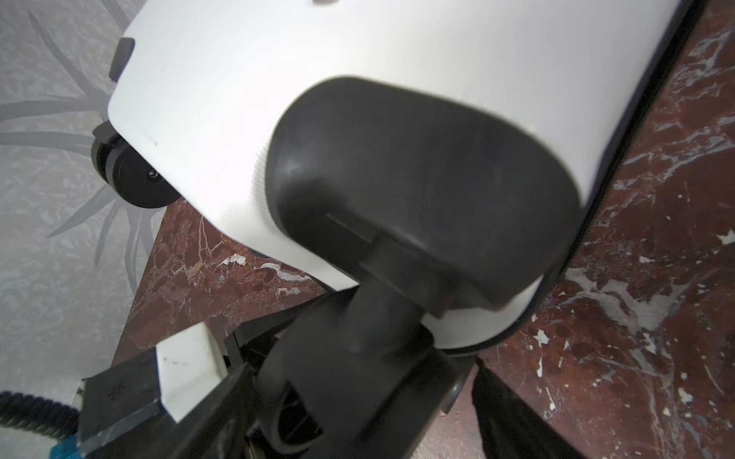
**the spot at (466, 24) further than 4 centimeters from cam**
Yes

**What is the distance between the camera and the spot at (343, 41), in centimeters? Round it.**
8

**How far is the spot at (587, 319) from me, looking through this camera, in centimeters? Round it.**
21

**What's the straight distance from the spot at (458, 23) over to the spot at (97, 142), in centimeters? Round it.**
28

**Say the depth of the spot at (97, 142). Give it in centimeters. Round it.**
21

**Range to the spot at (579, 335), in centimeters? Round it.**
21

